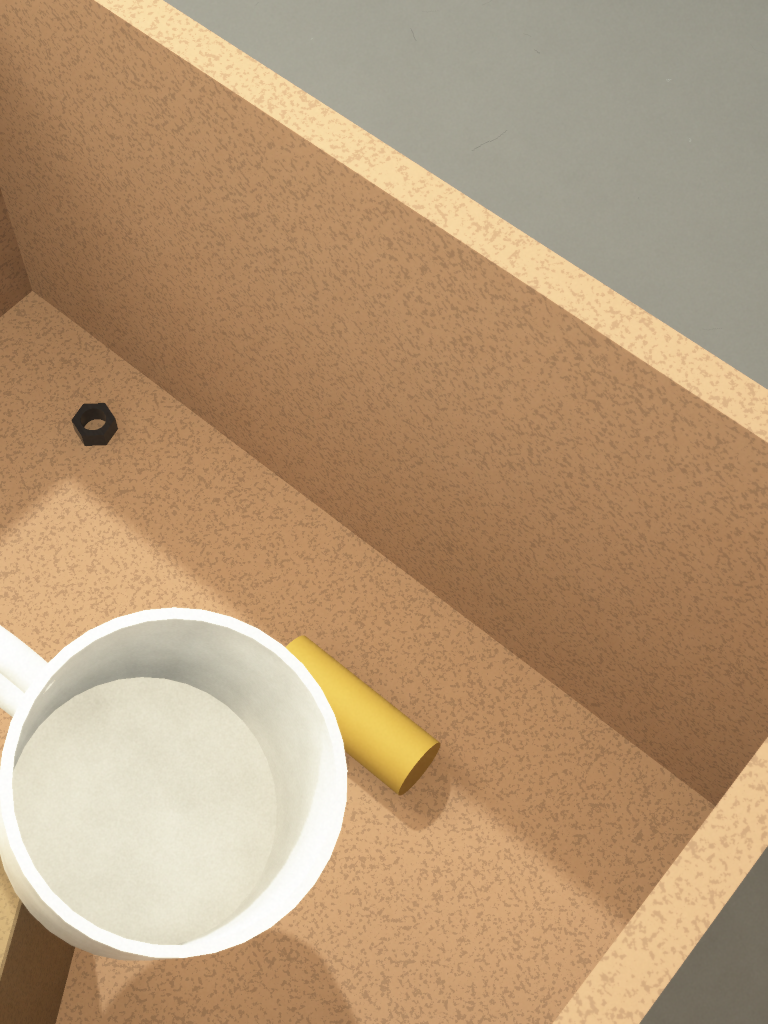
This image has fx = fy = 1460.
Prompt: Is the nut at pixel 90,415 further away from the camera than the cylinder at pixel 369,721? Return a boolean.
Response: True

Prompt: Compute the norm of the vector from the cylinder at pixel 369,721 to the nut at pixel 90,415.
Response: 189 millimeters.

Prompt: Figure out whether the spot at pixel 681,650 or the spot at pixel 445,601 is nearer the camera.
Response: The spot at pixel 681,650.

Prompt: Depth estimate for the spot at pixel 394,737, please.
Response: 534 millimeters.

Prompt: Are the camera and the spot at pixel 145,249 separated by more than 740 millimeters? Return a boolean.
Response: False

Prompt: I'd like the distance from the camera to the spot at pixel 550,722.
Response: 564 millimeters.

Prompt: What is the depth value of the spot at pixel 365,879?
Response: 534 millimeters.

Prompt: does the spot at pixel 270,403 exceed 990 millimeters in distance from the camera
Return a boolean.
Response: False

